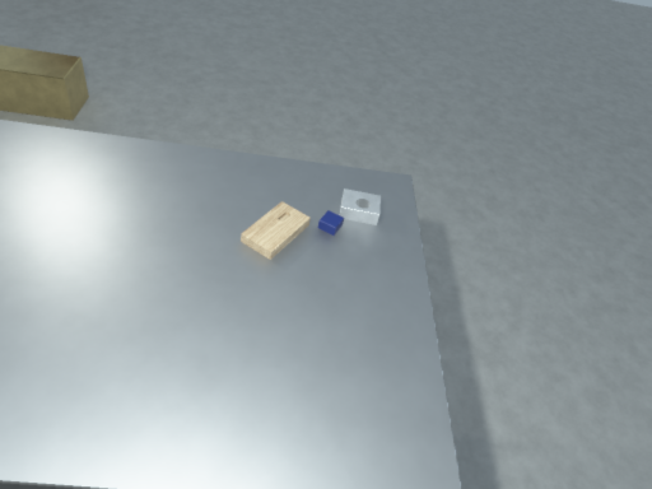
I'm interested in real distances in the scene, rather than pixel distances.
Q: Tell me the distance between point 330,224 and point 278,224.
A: 3.6 inches
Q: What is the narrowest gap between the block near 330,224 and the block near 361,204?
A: 0.6 inches
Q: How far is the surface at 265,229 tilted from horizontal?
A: 0°
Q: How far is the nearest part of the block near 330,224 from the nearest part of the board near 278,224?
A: 0.6 inches
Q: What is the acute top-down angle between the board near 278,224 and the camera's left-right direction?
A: 56°
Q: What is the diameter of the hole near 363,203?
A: 1.1 inches
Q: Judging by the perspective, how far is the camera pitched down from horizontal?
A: 45°
